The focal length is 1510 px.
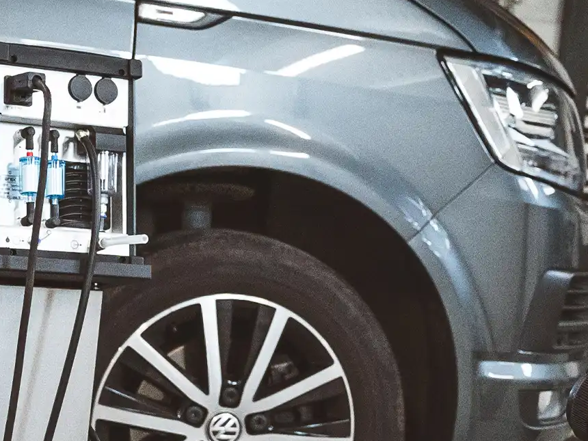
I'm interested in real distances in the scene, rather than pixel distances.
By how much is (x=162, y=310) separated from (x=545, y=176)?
0.77 m

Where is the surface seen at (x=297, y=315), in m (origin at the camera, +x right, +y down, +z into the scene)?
(0.01, 0.16, 2.61)

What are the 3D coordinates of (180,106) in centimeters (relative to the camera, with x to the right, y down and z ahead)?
(-19, -19, 256)

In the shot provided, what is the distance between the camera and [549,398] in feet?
9.33

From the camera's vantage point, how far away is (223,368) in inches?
102

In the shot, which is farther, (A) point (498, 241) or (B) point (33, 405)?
(A) point (498, 241)

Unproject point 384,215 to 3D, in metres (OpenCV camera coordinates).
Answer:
(0.16, -0.01, 2.67)

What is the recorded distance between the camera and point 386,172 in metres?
2.67

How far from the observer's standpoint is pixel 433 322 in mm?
2798

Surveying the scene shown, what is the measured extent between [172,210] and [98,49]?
1.26 feet

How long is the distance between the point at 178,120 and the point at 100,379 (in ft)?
1.46

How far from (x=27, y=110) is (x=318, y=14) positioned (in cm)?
112

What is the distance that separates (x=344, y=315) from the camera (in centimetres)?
262

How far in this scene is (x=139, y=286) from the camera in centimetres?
254

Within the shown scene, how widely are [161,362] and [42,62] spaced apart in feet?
3.48

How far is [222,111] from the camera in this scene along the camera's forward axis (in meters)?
2.58

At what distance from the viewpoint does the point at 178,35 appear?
2.57 m

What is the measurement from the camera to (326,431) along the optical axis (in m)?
2.63

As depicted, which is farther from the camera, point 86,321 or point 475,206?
point 475,206

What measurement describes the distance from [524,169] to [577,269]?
25 cm

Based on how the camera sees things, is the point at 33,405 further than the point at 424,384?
No
